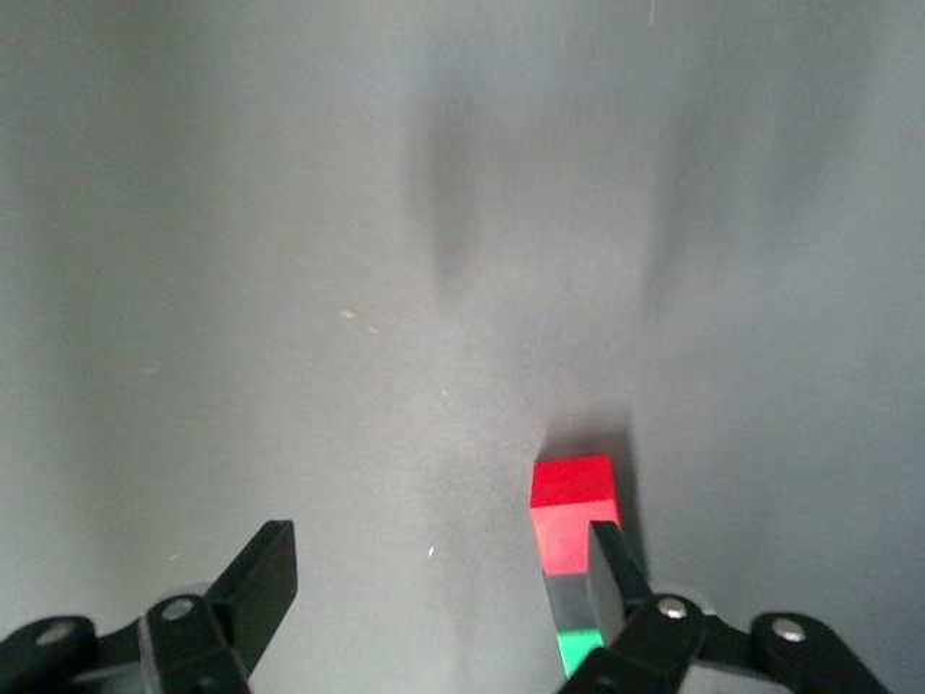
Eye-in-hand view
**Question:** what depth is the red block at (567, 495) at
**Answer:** about 230 mm

